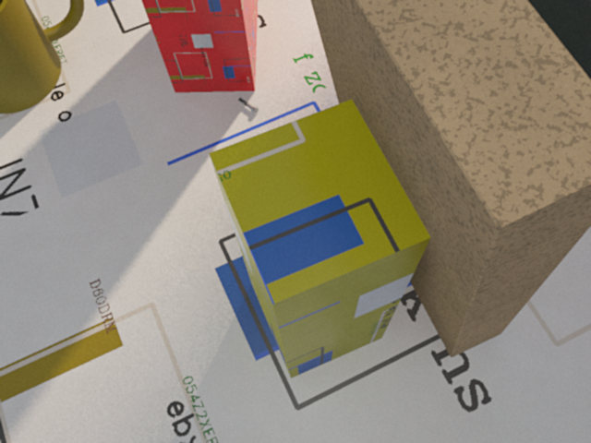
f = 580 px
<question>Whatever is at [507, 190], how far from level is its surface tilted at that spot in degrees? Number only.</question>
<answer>11</answer>
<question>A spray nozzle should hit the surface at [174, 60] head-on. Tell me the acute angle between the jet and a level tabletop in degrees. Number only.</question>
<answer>0</answer>
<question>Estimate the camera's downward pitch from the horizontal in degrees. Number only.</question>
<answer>66</answer>
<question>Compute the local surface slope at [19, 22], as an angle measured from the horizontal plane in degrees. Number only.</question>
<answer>90</answer>
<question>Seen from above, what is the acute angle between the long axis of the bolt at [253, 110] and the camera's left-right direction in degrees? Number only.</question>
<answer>41</answer>
